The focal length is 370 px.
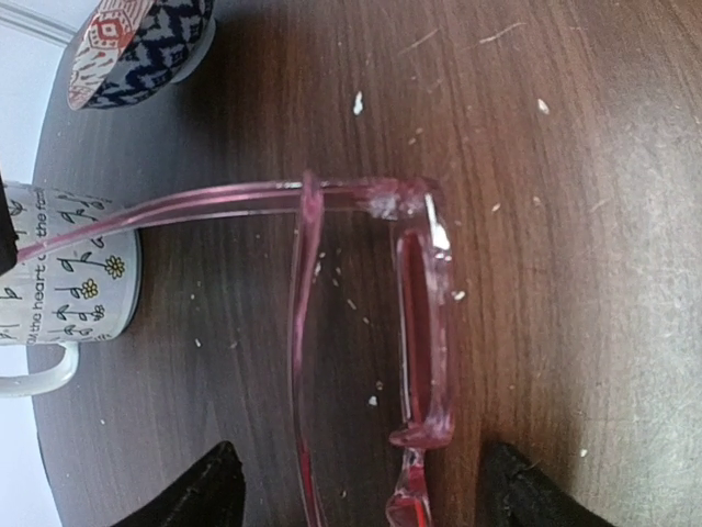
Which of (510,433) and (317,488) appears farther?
(317,488)

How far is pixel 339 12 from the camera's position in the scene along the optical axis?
132 millimetres

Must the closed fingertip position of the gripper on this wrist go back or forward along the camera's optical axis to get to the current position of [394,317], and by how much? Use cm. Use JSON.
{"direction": "forward", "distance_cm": 2.2}

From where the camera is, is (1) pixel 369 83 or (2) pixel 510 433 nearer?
(2) pixel 510 433

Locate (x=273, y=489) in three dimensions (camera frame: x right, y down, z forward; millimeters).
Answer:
(-37, 90, 136)

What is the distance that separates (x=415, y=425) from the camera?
0.110 meters

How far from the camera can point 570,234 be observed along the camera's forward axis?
9.1cm

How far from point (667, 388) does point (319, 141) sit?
14.2cm

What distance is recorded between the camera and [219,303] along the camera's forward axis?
0.153m

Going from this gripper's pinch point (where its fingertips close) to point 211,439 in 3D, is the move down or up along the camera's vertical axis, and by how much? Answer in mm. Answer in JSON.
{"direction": "down", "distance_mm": 25}

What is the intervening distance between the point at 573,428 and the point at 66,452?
441 mm

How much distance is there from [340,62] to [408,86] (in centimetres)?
3.4

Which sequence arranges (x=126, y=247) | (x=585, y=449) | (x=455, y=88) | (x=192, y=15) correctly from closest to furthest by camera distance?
(x=585, y=449), (x=455, y=88), (x=192, y=15), (x=126, y=247)

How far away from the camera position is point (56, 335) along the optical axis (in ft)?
0.481

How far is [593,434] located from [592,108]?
95mm

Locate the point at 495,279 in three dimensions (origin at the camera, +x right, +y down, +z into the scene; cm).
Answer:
(3.9, 0.1, 10.1)

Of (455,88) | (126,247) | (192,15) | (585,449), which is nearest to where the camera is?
(585,449)

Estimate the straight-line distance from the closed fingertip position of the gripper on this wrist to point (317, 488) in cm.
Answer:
4.7

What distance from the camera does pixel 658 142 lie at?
0.078 metres

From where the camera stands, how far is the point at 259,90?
0.491 ft

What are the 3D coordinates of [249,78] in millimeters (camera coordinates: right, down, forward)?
(-53, -93, 154)

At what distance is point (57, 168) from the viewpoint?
0.989ft

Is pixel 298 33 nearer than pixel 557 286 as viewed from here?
No

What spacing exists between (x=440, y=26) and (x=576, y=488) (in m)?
0.159

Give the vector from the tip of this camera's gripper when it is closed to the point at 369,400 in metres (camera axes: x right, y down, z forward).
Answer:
(0.002, -0.012, 0.025)

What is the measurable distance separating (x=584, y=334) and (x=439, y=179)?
63 mm

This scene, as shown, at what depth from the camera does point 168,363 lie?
0.171 meters
